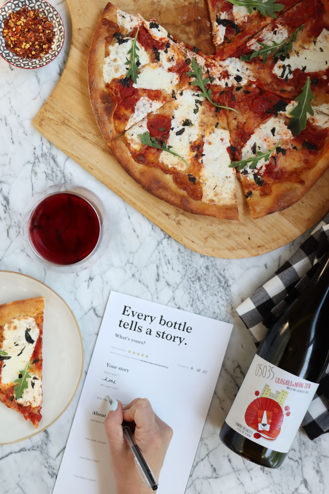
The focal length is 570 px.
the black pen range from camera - 65.9 centimeters.
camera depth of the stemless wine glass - 67.3 centimeters.
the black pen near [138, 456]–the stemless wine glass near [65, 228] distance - 27.8 centimeters.
